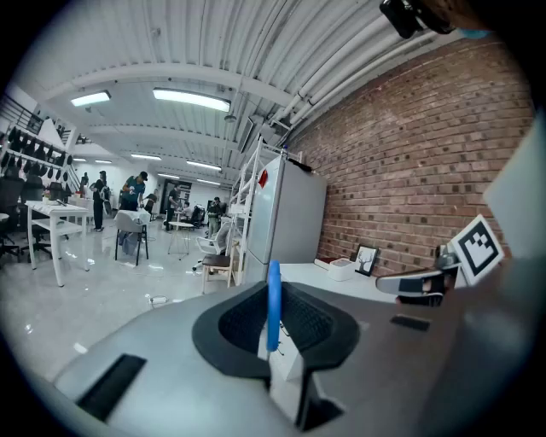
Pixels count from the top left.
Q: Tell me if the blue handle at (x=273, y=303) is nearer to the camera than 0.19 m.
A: yes
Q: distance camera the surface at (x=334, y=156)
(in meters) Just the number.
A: 1.2
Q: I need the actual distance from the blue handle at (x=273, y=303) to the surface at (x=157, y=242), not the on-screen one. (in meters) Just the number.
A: 3.9
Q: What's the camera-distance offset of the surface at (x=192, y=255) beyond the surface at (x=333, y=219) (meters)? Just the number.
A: 1.4
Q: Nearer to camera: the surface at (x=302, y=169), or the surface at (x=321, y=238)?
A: surface at (x=302, y=169)
